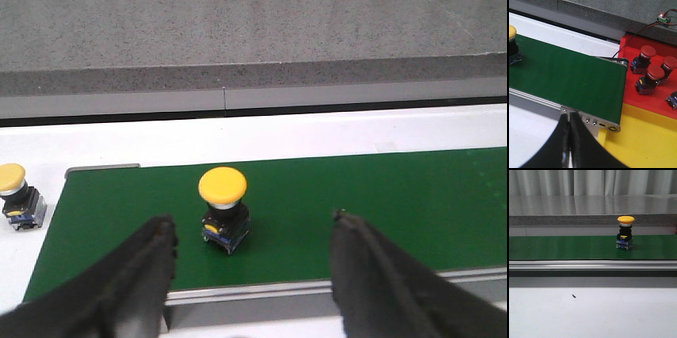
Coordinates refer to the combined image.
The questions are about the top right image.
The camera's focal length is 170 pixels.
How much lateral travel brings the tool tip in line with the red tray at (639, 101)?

Right 16.9 cm.

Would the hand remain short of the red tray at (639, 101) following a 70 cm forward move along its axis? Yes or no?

No.

